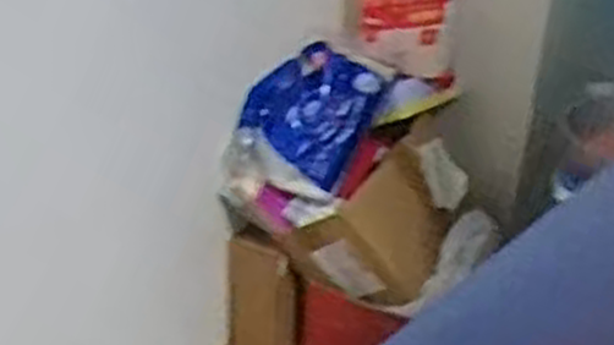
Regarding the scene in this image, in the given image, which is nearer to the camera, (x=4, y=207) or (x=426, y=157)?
(x=4, y=207)

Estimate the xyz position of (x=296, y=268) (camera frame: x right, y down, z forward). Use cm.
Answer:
(-1.3, 13.6, 138.9)

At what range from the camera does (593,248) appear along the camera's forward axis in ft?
3.095

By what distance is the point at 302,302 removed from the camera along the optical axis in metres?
1.423

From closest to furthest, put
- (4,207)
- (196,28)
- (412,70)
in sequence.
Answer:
(4,207) < (196,28) < (412,70)

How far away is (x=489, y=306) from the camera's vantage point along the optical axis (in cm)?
100.0

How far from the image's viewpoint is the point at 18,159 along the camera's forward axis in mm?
824

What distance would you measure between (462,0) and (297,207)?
1.263 ft

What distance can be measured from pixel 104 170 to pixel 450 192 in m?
0.622

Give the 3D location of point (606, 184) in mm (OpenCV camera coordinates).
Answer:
(292, 11, 923)

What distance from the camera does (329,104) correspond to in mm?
1340

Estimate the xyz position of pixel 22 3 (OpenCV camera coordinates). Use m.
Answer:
(-0.203, -0.122, 0.735)

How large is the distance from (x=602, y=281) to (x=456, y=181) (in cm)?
49.1

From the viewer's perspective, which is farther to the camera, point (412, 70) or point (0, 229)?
point (412, 70)

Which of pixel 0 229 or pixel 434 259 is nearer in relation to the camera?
pixel 0 229

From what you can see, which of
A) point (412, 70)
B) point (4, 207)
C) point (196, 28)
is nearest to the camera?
point (4, 207)

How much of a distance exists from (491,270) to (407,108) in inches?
16.47

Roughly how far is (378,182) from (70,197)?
0.539 metres

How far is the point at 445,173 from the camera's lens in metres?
1.423

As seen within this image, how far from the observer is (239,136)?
1.333 meters

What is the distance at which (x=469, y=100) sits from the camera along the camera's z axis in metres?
1.435

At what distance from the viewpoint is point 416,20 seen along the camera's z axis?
1368mm

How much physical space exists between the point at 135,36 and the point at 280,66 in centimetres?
49.9
